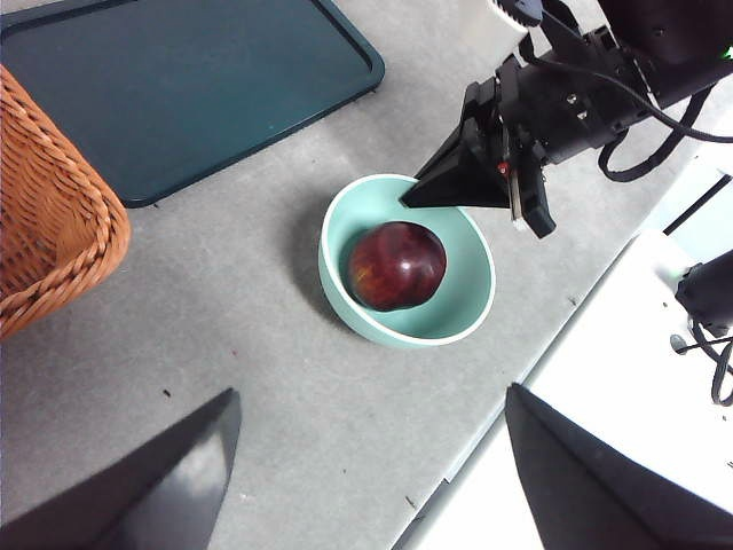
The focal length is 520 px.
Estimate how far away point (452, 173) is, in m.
0.336
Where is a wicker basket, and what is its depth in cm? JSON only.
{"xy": [47, 217], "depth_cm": 28.5}
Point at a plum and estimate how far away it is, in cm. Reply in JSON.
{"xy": [395, 265], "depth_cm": 32.0}
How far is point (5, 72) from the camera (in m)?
0.271
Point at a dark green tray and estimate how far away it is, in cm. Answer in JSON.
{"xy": [172, 80], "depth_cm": 37.7}
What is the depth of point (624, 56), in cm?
26.6
